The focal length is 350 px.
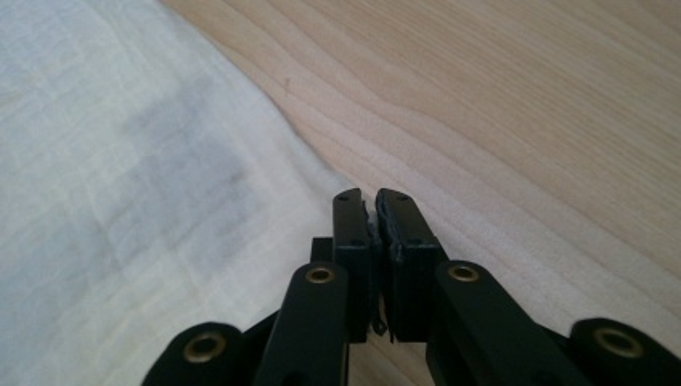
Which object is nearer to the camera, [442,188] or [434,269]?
[434,269]

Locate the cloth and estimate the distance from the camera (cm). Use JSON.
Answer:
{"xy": [121, 161], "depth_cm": 13.7}

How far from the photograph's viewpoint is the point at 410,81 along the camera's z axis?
0.467ft

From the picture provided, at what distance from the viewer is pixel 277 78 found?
0.149 meters

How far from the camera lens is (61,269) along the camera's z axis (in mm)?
120

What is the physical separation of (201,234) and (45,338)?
0.056m

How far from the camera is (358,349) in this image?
0.099m

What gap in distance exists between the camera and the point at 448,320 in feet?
0.204

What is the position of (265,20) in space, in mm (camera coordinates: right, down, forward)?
(-35, -82, 164)

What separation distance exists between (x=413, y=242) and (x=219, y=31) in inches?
5.66

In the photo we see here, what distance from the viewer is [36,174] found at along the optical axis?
0.138 meters

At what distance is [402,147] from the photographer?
0.425 ft

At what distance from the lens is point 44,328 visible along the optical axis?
11.1cm

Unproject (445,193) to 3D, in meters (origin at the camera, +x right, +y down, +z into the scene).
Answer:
(0.036, 0.000, 0.120)

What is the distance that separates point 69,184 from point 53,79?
0.061 meters

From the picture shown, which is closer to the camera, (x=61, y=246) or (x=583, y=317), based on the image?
(x=583, y=317)

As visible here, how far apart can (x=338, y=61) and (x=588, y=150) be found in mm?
102

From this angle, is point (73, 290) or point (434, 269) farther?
point (73, 290)
